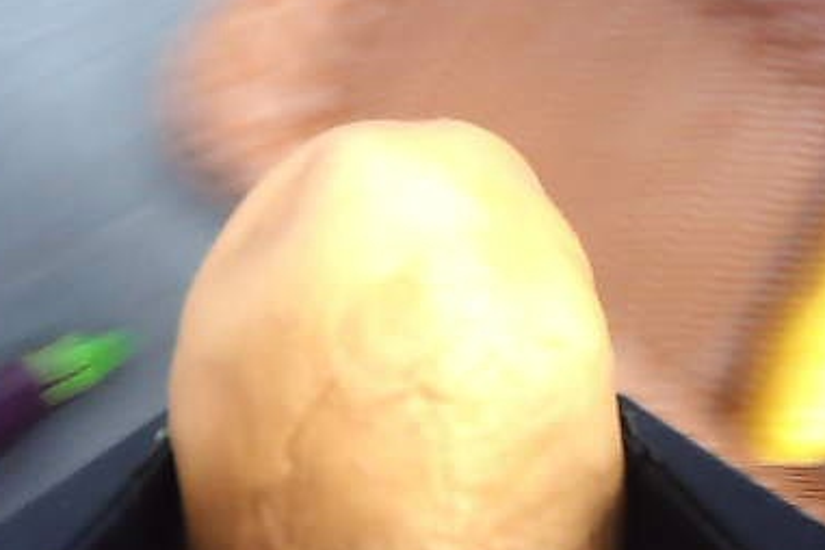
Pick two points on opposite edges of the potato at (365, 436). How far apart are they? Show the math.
Actual size ≈ 4.8 cm
Edge pixels: (172, 436), (618, 436)
Size in pixels = 618 − 172 = 446 px
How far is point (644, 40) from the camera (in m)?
0.42
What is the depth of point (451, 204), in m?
0.10
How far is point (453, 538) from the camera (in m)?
0.09
